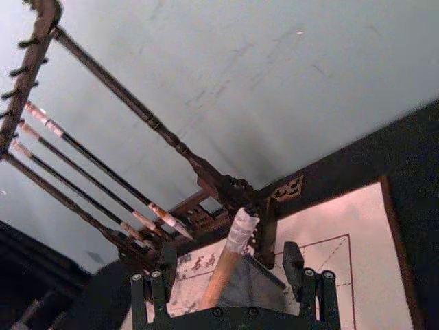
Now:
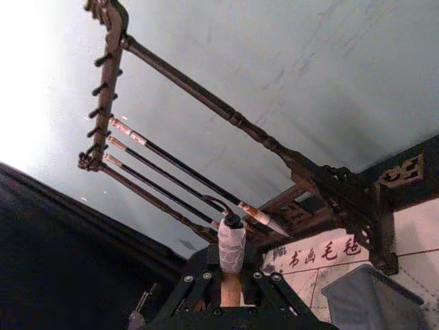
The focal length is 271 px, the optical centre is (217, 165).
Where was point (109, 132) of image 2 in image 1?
[22, 120]
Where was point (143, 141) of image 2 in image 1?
[60, 132]
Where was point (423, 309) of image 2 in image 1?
[284, 293]
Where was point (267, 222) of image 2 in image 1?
[173, 224]
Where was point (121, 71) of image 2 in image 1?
[46, 60]
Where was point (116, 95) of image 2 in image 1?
[36, 83]
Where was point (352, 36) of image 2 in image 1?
[258, 73]
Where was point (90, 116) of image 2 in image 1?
[3, 97]
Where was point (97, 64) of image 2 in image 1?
[20, 47]
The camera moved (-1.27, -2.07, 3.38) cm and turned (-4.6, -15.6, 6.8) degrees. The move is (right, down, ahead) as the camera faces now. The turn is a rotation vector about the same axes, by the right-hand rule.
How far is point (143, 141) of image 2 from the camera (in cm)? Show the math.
Match in image 1: (60, 132)
Lens distortion: small
Without the rotation = (60, 132) rotated by (4.6, 15.6, -6.8) degrees = (142, 127)
Shift in y = 127 − 141 = -14 px
Pixels from centre = 127 − 165 = -38 px
Depth = (focal length × move down − pixels from centre × move ahead) ÷ shift = (271 × (-2.07) − (-38) × 3.38) ÷ (-14) = (-560.97 − (-128.44)) ÷ (-14) = -432.53 ÷ (-14) = 30.9 cm
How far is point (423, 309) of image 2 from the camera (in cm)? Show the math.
Match in image 1: (284, 293)
Lens distortion: small
Without the rotation = (284, 293) rotated by (4.6, 15.6, -6.8) degrees = (382, 267)
Shift in y = 267 − 309 = -42 px
Pixels from centre = 267 − 165 = 102 px
Depth = (focal length × move down − pixels from centre × move ahead) ÷ shift = (271 × (-2.07) − 102 × 3.38) ÷ (-42) = (-560.97 − 344.76) ÷ (-42) = -905.73 ÷ (-42) = 21.6 cm
